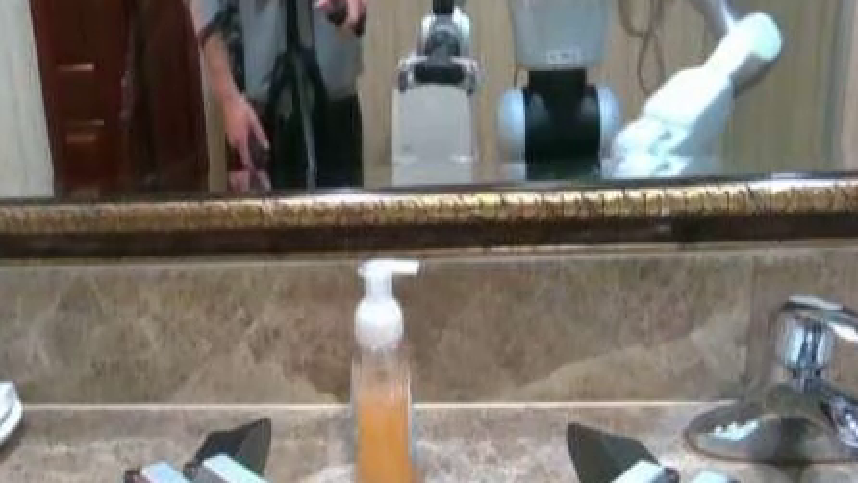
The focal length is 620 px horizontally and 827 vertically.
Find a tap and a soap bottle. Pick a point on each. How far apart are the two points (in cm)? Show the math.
Tap: at (793, 416), depth ≈ 42.8 cm
Soap bottle: at (387, 480), depth ≈ 42.4 cm
Difference in the image plane ≈ 28.3 cm
Depth difference = 42.8 − 42.4 = 0.4 cm
Total distance = √(difference in the image plane² + depth difference²) = √(28.3² + 0.4²) = 28.3 cm
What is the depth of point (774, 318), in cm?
43.7
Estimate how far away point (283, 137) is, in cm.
122.8
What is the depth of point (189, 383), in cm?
53.8
